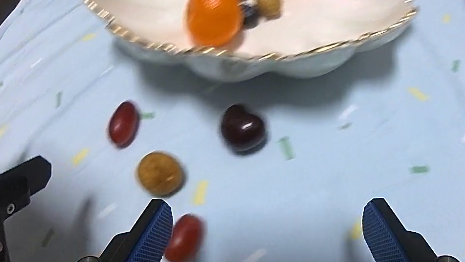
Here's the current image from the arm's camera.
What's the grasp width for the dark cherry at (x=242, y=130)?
0.030 m
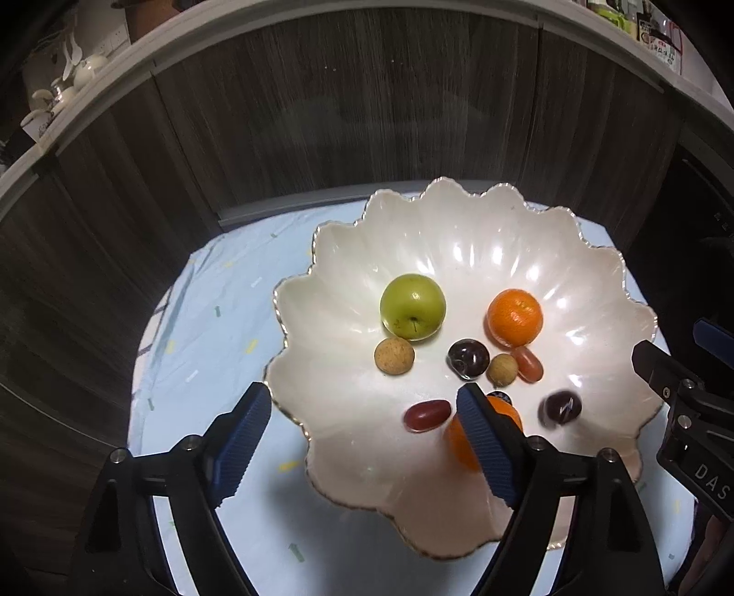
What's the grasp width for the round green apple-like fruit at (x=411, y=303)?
0.047 m
